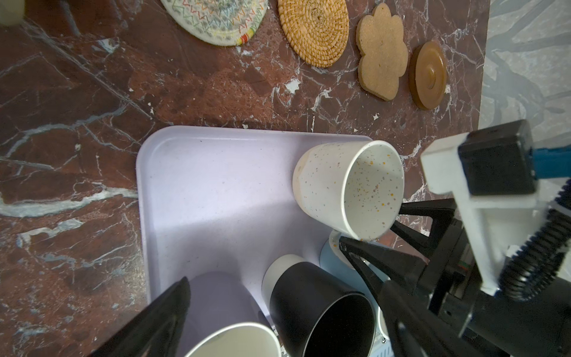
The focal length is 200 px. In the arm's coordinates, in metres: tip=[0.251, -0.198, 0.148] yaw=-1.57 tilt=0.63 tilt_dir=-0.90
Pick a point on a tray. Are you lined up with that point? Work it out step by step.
Tray: at (223, 218)
Spot straight below the gripper: (217, 218)
Offset right in the picture ≈ 0.005 m
Offset up in the picture ≈ -0.002 m
Picture right, in the arm's axes = (cos(yaw), sin(yaw)) = (cos(-1.57), sin(-1.57)) = (0.001, -1.000)
Picture up, in the arm's axes = (-sin(yaw), cos(yaw)) = (1.000, 0.001)
Move = offset right * picture right + offset up * picture up = 0.005 * (0.001, -1.000) + (-0.002) * (1.000, 0.001) = (-0.002, -0.005) m
Goal = tip + move = (0.251, -0.198) + (-0.002, -0.005) = (0.249, -0.203) m
Distance to move = sqrt((-0.002)^2 + (-0.005)^2) = 0.005 m
Lined up (within 0.02 m)? 0.005 < 0.02, so yes
